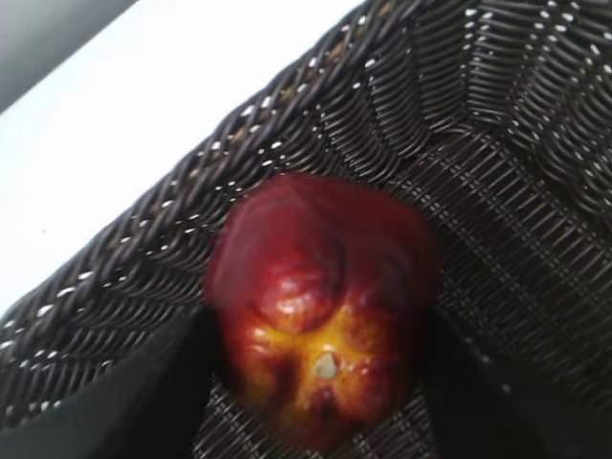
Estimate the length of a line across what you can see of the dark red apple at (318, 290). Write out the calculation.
True size: about 6.6 cm
Edge pixels: (277, 429), (351, 184)
Size in the image = sqrt((351 - 277)^2 + (429 - 184)^2) = 256 px
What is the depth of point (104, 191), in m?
0.27
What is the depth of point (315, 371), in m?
0.11
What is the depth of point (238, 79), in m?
0.26
